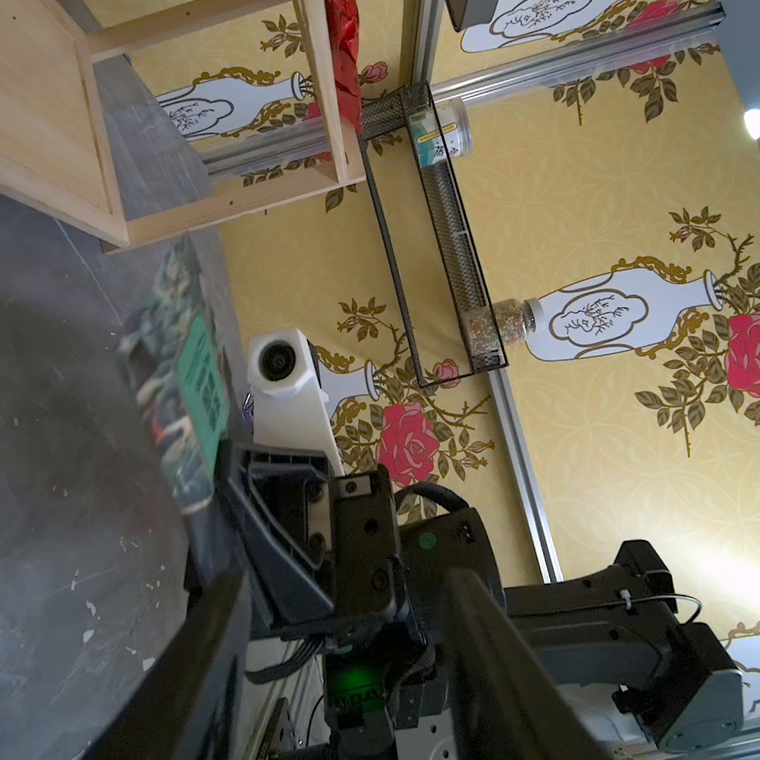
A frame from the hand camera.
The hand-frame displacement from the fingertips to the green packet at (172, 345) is 4.9 cm to the left, 2.5 cm up and 5.7 cm forward.
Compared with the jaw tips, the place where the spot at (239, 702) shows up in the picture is lower.
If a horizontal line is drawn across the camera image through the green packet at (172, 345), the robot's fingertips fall below it.
